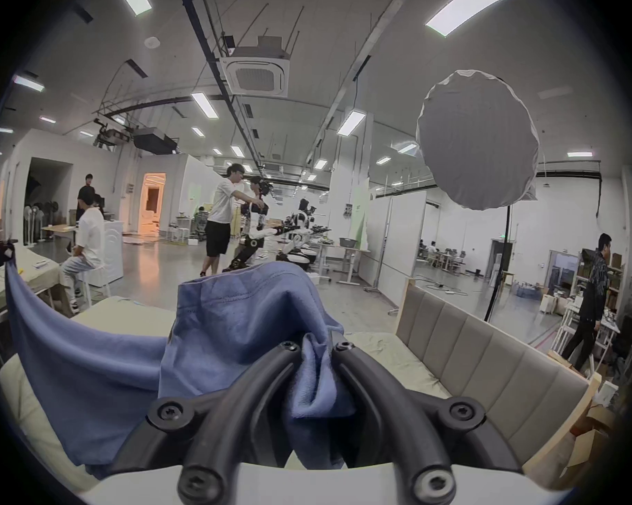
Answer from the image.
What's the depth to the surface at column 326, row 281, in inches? 153.9 inches
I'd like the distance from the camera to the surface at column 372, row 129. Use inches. 229.7 inches
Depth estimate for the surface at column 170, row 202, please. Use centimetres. 572.6 centimetres
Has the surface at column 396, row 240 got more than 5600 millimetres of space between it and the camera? No
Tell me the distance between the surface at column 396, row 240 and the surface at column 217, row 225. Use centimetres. 271.5 centimetres
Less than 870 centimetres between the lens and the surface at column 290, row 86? Yes
